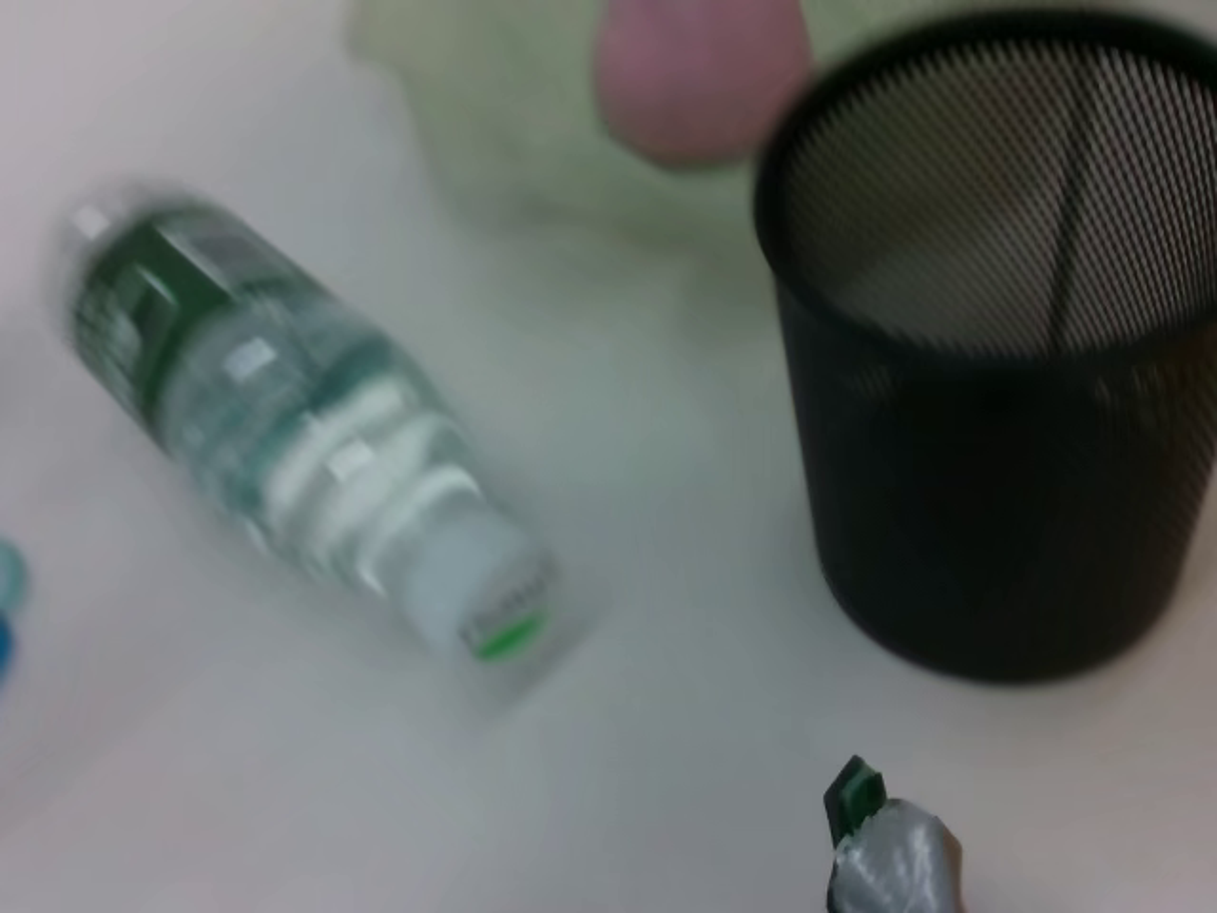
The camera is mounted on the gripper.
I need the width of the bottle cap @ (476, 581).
about 3.3 cm
